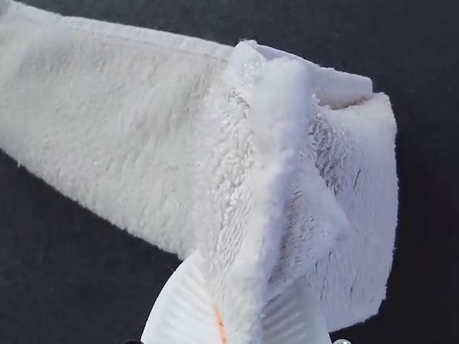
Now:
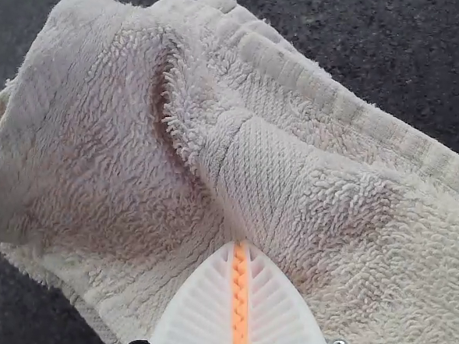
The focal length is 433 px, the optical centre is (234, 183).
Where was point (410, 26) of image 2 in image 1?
out of view
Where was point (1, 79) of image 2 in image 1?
out of view
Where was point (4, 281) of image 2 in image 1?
out of view
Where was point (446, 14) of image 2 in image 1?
out of view
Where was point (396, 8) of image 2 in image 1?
out of view
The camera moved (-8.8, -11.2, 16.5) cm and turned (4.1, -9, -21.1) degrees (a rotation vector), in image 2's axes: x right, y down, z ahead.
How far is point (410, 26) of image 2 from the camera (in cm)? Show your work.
In image 1: out of view, so can't triangulate
Depth by eye ~ 13.7 cm
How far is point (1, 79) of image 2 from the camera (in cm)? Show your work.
In image 1: out of view, so can't triangulate
Depth by eye ~ 21.5 cm
